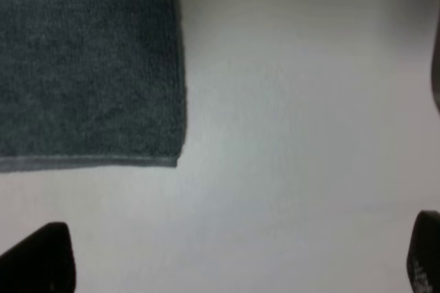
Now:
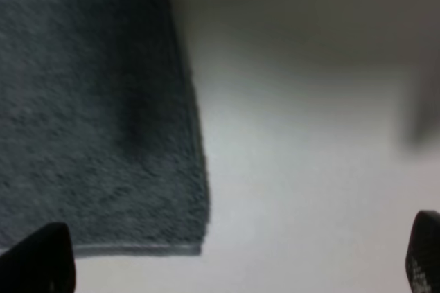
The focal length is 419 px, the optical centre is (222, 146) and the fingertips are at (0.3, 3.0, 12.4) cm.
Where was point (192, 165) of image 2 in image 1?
[176, 92]
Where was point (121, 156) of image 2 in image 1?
[118, 82]
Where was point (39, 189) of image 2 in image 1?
[44, 106]
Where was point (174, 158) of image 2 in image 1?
[162, 85]
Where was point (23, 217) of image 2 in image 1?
[27, 129]
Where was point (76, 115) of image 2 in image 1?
[84, 44]
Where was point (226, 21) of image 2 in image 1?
out of view
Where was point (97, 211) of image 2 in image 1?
[93, 127]
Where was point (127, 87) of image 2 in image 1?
[129, 24]
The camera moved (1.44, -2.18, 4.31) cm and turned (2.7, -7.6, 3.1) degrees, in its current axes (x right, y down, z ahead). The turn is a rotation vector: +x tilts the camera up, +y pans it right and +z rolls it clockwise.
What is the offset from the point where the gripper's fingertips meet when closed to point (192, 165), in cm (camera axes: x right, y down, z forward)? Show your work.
In image 1: (176, 92)
Lens distortion: small
Without the rotation = (176, 92) rotated by (-2.7, 7.6, -3.1) degrees = (230, 113)
Shift in y = 113 − 165 = -52 px
Pixels from centre = 113 − 146 = -33 px
Depth = (focal length × move down − pixels from centre × move ahead) ÷ shift = (419 × (-2.18) − (-33) × 4.31) ÷ (-52) = (-913.42 − (-142.23)) ÷ (-52) = -771.19 ÷ (-52) = 14.8 cm
Right of the camera = (x − centre x) × depth ÷ focal length = (192 − 222) × 14.8 ÷ 419 = -1.1 cm
Down from the camera = (y − centre y) × depth ÷ focal length = (165 − 146) × 14.8 ÷ 419 = 0.7 cm
Offset = (right, down, depth) − fingertips = (-1.1, 0.7, 14.8) − (0.3, 3.0, 12.4) = (-1.4, -2.3, 2.4) cm
Between the fingers? no
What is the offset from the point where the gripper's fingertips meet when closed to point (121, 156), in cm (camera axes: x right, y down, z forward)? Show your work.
In image 1: (118, 82)
Lens distortion: small
Without the rotation = (118, 82) rotated by (-2.7, 7.6, -3.1) degrees = (173, 107)
Shift in x = 173 − 121 = 52 px
Pixels from centre = 173 − 222 = -49 px
Depth = (focal length × move right − pixels from centre × move ahead) ÷ shift = (419 × 1.44 − (-49) × 4.31) ÷ 52 = (603.36 − (-211.19)) ÷ 52 = 814.55 ÷ 52 = 15.7 cm
Right of the camera = (x − centre x) × depth ÷ focal length = (121 − 222) × 15.7 ÷ 419 = -3.8 cm
Down from the camera = (y − centre y) × depth ÷ focal length = (156 − 146) × 15.7 ÷ 419 = 0.4 cm
Offset = (right, down, depth) − fingertips = (-3.8, 0.4, 15.7) − (0.3, 3.0, 12.4) = (-4.1, -2.6, 3.3) cm
Between the fingers? no
